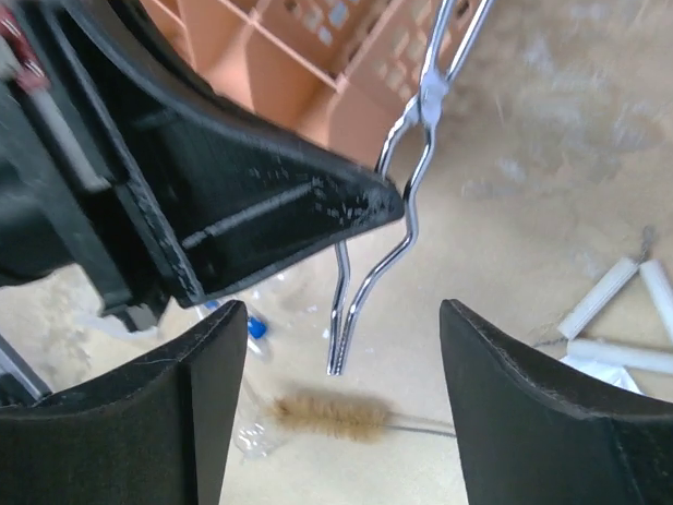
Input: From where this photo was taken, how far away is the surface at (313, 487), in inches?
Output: 13.9 in
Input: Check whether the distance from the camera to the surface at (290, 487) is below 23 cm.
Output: No
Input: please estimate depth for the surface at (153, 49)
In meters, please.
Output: 0.153 m
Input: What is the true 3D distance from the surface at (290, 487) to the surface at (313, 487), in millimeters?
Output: 21 mm
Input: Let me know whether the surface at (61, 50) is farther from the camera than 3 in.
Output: Yes
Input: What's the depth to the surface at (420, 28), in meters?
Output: 0.271 m
